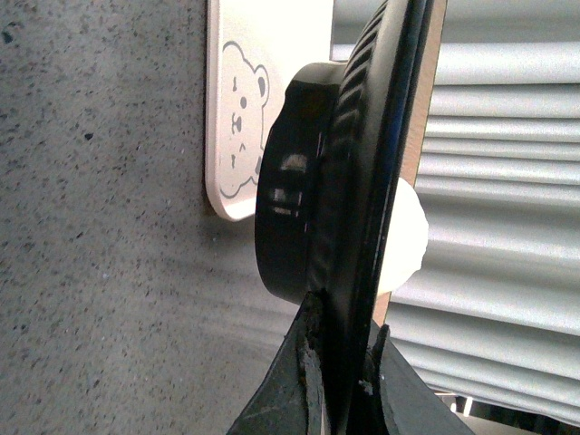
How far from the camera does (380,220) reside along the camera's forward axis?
68 mm

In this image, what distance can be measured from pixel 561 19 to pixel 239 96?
1.421ft

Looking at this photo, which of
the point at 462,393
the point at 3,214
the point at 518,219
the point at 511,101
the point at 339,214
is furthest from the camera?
the point at 462,393

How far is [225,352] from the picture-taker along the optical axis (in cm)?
31.0

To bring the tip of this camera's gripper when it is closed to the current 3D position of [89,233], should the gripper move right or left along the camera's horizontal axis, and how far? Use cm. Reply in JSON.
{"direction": "left", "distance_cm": 9.7}

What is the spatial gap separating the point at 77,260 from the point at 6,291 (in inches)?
1.18

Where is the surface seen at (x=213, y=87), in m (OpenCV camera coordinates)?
(-0.049, -0.085, 0.227)

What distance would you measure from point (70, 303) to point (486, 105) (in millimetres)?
503

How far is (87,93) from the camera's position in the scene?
151mm

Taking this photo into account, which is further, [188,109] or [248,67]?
[248,67]

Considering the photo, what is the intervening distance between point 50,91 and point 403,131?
135 mm

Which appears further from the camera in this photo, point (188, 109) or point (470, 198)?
point (470, 198)

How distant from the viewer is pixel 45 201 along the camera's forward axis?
0.138 meters

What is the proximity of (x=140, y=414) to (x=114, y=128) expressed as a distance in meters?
0.160

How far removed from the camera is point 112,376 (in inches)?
7.17

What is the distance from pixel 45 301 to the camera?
142 millimetres

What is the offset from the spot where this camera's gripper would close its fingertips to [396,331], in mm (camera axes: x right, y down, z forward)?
(168, 159, 496)

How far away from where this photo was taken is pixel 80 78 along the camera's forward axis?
146 mm

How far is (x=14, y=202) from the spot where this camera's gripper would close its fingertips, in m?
0.113

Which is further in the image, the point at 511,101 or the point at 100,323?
the point at 511,101

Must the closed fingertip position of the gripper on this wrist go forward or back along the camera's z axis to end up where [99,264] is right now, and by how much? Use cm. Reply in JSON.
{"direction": "forward", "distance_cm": 6.6}

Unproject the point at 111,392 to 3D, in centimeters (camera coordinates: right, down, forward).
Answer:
(-9.1, 8.7, 18.2)

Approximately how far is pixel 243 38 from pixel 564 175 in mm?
446

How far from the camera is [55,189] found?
5.57 inches

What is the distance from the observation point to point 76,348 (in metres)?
0.159

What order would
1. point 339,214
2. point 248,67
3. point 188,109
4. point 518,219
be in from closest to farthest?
point 339,214, point 188,109, point 248,67, point 518,219

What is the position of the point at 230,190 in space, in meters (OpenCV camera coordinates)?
(-0.046, -0.024, 0.277)
